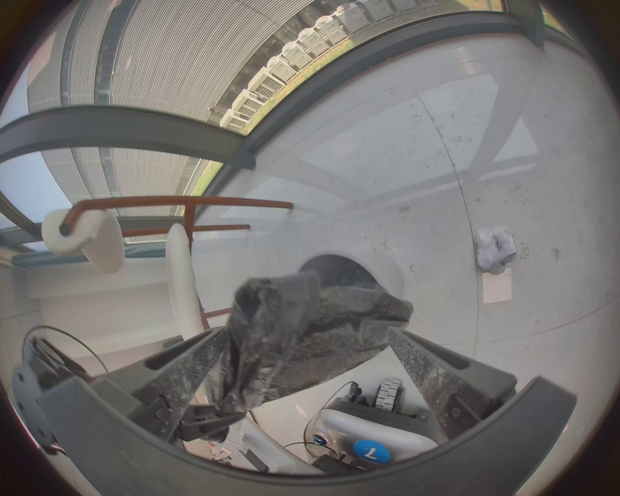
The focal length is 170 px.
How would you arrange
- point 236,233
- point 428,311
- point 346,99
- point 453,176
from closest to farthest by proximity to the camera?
point 453,176 → point 428,311 → point 346,99 → point 236,233

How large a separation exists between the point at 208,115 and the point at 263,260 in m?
0.769

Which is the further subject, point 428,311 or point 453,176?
point 428,311

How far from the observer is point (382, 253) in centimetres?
46.0

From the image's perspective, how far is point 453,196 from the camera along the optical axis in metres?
0.324

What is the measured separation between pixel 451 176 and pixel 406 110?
235 mm

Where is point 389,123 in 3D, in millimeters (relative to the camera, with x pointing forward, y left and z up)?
(395, -242, 372)

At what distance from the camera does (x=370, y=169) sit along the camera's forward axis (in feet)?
1.492

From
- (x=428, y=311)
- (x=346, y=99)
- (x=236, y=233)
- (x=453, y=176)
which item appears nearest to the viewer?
(x=453, y=176)

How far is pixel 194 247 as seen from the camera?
1.685 meters

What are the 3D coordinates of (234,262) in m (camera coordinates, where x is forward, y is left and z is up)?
(1.036, 0.482, -0.090)

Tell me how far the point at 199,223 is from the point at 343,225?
155.6cm

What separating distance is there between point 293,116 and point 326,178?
0.358 metres

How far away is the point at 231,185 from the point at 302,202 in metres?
0.649

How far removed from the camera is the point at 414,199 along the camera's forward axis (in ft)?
1.274

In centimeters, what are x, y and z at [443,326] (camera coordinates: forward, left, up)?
(35.2, -36.9, -21.2)

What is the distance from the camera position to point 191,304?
1.083ft

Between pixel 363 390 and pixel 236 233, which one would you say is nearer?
pixel 363 390

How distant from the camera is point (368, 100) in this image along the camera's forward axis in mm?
419

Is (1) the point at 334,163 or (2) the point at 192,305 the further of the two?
(1) the point at 334,163

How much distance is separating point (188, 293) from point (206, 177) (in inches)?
42.72

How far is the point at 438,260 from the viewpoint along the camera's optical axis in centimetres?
36.3

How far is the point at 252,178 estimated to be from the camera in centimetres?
84.1
